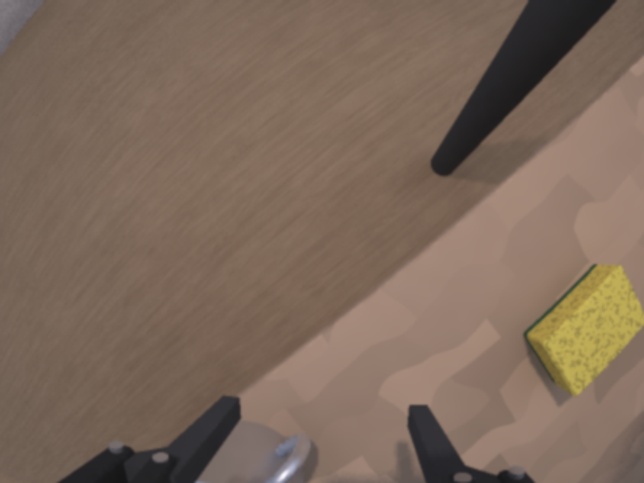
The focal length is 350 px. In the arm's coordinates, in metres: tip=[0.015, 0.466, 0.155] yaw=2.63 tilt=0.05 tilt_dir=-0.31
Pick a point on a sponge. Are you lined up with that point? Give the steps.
Sponge: pixel (586, 327)
Going straight down, the gripper lands at: (344, 340)
Error right in the picture ≈ 0.177 m
Error up in the picture ≈ 0.018 m
Picture right, in the arm's axes = (cos(yaw), sin(yaw)) = (cos(2.63), sin(2.63)) = (-0.872, 0.490)
Picture up, in the arm's axes = (-sin(yaw), cos(yaw)) = (-0.490, -0.872)
Move = error right × picture right + error up × picture up = 0.177 × (-0.872, 0.490) + 0.018 × (-0.490, -0.872) = (-0.163, 0.071) m
Target = tip + move = (0.015, 0.466) + (-0.163, 0.071) = (-0.148, 0.537) m
Distance to move = √((-0.163)² + 0.071²) = 0.178 m
Lined up (within 0.02 m)? 0.178 ≥ 0.02, so no
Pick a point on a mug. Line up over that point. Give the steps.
Mug: pixel (245, 477)
Going straight down, the gripper lands at: (344, 340)
Error right in the picture ≈ -0.057 m
Error up in the picture ≈ -0.080 m
Picture right, in the arm's axes = (cos(yaw), sin(yaw)) = (cos(2.63), sin(2.63)) = (-0.872, 0.490)
Picture up, in the arm's axes = (-sin(yaw), cos(yaw)) = (-0.490, -0.872)
Move = error right × picture right + error up × picture up = -0.057 × (-0.872, 0.490) + (-0.080) × (-0.490, -0.872) = (0.089, 0.042) m
Target = tip + move = (0.015, 0.466) + (0.089, 0.042) = (0.104, 0.508) m
Distance to move = √(0.089² + 0.042²) = 0.098 m
Lined up before the move (within 0.02 m)? 0.098 ≥ 0.02, so no
